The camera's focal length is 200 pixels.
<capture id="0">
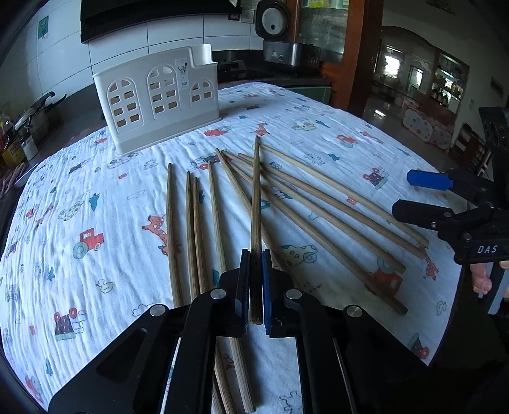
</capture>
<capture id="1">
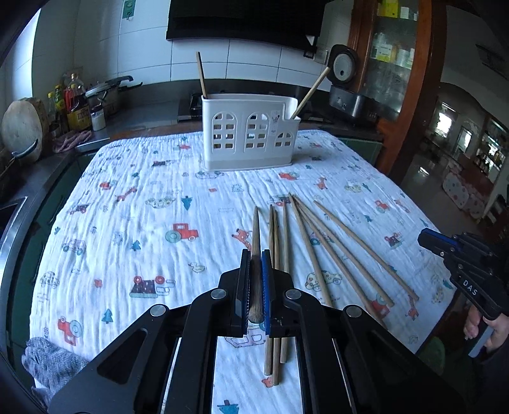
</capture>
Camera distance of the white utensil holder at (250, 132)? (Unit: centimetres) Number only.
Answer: 34.3
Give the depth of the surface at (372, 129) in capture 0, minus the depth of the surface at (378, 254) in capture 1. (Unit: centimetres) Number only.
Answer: 8.3
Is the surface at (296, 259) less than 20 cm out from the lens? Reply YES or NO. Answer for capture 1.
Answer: NO
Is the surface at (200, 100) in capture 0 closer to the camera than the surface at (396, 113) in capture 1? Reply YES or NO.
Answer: YES
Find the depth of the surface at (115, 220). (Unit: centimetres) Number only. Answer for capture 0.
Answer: 16.2
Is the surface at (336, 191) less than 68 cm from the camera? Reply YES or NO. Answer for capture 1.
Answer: YES
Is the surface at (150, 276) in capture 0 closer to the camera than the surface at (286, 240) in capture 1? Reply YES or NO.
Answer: YES
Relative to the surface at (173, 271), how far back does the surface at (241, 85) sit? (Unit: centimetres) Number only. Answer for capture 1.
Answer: 81.2
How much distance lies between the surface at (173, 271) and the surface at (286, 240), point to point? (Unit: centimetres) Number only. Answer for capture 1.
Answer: 15.1
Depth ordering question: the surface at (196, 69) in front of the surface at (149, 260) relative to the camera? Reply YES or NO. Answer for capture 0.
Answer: NO
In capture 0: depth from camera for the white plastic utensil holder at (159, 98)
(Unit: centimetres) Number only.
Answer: 23.0
